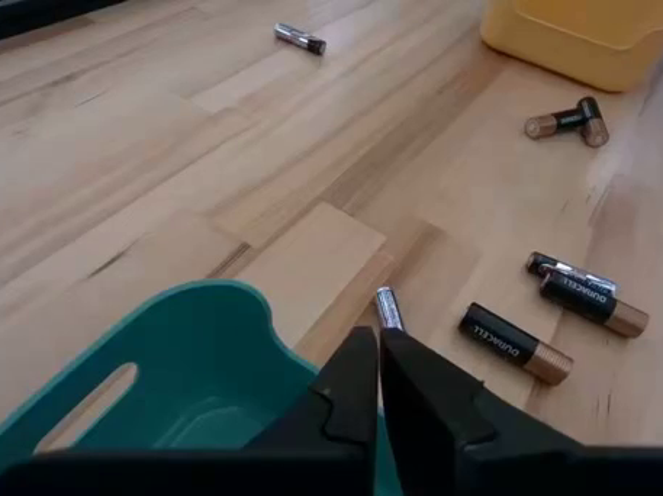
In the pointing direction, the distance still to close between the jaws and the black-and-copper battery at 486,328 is 3.5 inches.
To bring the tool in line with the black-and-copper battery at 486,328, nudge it right.
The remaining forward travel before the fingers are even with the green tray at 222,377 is 1.7 inches.
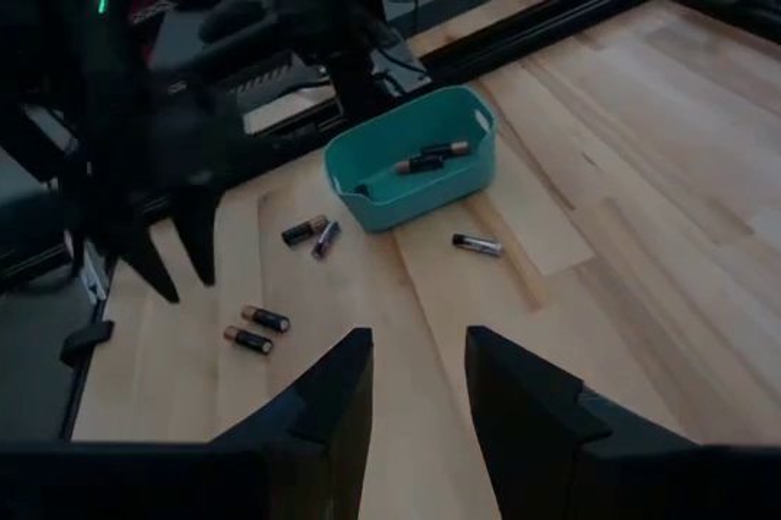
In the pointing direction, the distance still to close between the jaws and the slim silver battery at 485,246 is 10.5 inches.
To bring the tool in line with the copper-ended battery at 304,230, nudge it left.
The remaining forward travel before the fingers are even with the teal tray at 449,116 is 15.5 inches.
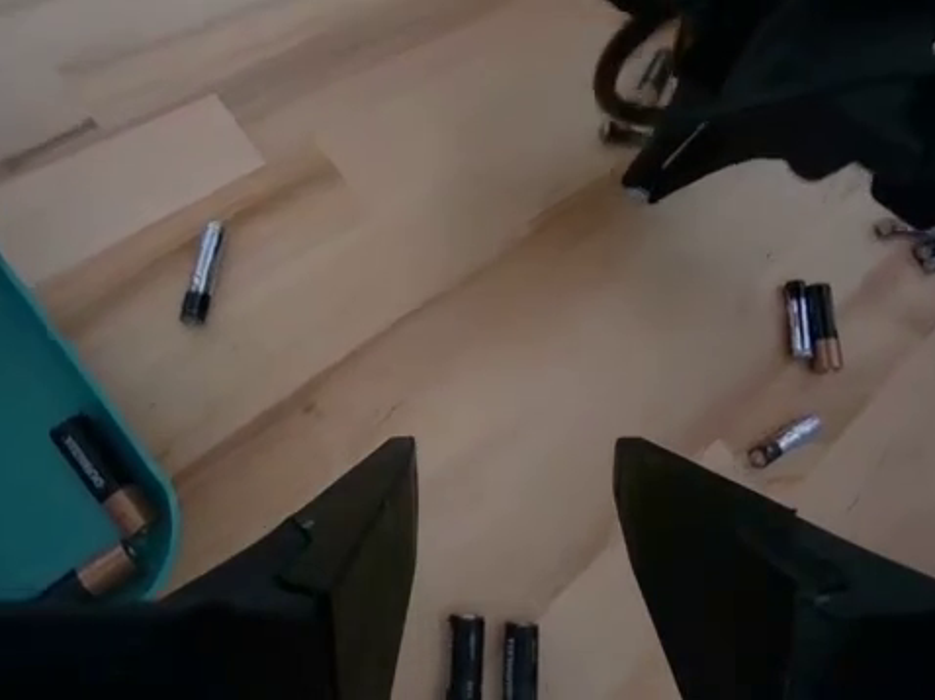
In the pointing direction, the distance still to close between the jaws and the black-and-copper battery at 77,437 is 4.1 inches.
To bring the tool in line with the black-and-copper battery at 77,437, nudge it left.
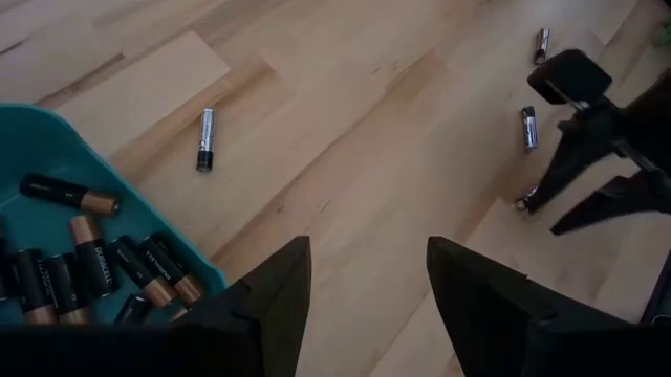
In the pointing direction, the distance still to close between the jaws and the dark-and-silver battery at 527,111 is 9.6 inches.
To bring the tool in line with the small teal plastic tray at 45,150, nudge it left.
